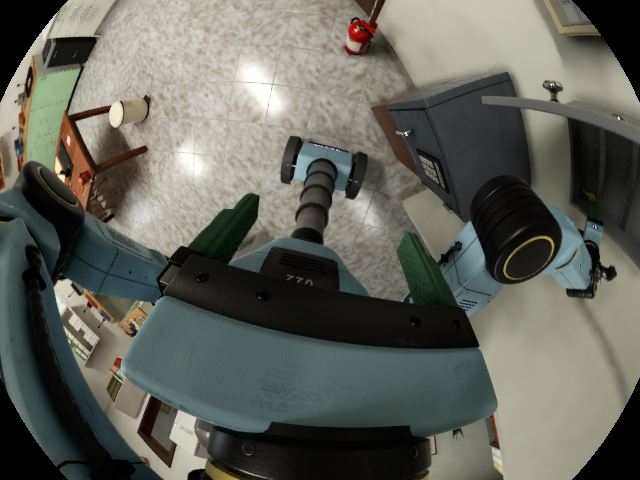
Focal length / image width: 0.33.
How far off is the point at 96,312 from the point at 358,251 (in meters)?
4.89

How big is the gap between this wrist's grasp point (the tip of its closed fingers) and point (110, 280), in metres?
0.26

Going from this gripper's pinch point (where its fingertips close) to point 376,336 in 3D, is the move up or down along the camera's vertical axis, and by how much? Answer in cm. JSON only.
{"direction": "down", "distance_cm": 4.0}

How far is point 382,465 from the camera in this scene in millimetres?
20

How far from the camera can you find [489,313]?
0.61 metres

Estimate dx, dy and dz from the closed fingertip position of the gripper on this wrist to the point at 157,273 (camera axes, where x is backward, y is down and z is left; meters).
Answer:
(-0.089, 0.061, 0.247)

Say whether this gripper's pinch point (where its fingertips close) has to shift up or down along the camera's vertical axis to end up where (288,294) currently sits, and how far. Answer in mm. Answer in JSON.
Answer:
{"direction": "down", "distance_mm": 28}

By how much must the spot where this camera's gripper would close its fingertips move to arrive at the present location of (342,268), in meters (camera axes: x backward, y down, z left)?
(-0.271, 0.070, -0.037)

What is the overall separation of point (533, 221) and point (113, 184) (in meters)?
3.40

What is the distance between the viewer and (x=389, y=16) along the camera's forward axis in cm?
67.0

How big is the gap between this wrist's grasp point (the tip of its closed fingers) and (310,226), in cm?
46.8

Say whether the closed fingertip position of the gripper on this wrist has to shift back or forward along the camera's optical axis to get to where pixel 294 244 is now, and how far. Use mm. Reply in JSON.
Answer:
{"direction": "forward", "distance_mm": 311}

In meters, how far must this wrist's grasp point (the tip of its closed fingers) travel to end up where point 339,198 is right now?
1.64

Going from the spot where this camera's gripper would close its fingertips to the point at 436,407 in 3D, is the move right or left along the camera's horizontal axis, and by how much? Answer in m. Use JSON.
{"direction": "right", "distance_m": 0.021}

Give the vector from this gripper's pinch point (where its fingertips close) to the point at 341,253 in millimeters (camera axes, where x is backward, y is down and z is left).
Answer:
(-1914, 145, -204)

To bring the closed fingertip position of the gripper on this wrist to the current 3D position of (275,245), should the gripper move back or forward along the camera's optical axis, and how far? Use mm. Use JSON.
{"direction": "forward", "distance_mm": 289}

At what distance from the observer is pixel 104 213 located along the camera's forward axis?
194.7cm

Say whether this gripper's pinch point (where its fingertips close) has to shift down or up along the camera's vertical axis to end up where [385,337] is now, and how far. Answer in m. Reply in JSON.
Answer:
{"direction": "down", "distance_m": 0.040}

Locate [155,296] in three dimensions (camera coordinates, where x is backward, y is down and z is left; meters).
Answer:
(-0.252, 0.089, 0.260)

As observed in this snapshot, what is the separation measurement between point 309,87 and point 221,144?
0.86m
